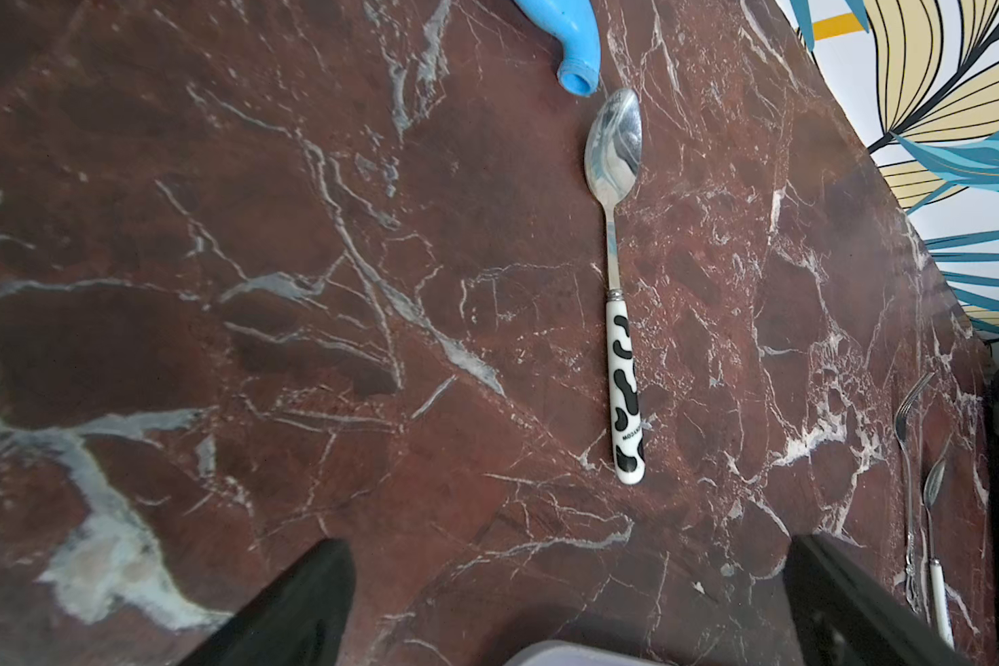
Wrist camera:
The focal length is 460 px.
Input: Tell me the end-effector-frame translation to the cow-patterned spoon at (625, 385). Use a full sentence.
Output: Move the gripper 0.028 m to the right, 0.047 m down and 0.116 m forward.
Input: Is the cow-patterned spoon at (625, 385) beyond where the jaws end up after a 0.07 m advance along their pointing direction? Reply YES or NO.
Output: YES
